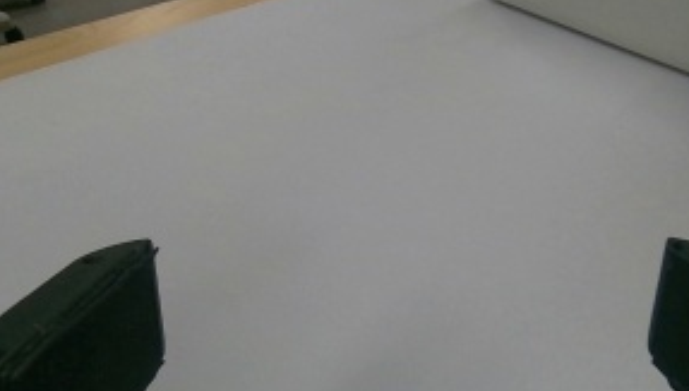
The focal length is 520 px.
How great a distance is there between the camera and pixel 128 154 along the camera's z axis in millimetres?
275

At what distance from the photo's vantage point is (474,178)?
269mm

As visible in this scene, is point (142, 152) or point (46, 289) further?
point (142, 152)

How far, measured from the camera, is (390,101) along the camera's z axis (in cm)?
32.3

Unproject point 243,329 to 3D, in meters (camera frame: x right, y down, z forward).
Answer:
(-0.038, 0.051, 0.194)

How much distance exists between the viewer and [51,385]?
2.42 inches

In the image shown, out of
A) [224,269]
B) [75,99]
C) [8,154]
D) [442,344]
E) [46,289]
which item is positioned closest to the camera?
[46,289]

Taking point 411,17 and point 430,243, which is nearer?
point 430,243

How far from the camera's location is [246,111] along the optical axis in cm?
30.9

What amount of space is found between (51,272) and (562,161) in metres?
0.254

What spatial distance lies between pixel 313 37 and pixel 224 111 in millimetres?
113

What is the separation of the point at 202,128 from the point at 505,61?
21.3 cm

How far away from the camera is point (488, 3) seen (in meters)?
0.446

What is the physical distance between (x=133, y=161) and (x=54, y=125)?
6.1 centimetres

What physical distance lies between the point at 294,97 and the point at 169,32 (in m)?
0.129

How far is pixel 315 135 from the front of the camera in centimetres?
29.3

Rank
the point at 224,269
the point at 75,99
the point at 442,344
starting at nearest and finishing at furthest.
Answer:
the point at 442,344, the point at 224,269, the point at 75,99

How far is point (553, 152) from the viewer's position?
0.288 m

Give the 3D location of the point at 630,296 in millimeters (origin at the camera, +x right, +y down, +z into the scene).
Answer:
(119, 42, 212)

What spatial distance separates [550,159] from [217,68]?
215 mm

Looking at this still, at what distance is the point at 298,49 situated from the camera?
0.372 metres

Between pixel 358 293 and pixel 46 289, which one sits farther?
pixel 358 293

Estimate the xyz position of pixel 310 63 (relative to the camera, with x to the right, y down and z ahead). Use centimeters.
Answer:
(-2.3, -8.9, 35.7)
